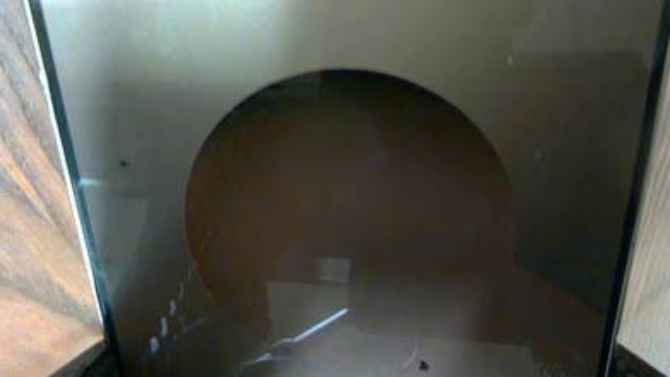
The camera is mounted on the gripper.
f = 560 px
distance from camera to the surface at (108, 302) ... 9.0 centimeters
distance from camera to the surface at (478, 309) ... 8.6 centimeters
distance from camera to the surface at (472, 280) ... 8.5 centimeters
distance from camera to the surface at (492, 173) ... 7.8 centimeters
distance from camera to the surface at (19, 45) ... 17.7 centimeters
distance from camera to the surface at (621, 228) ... 7.9 centimeters
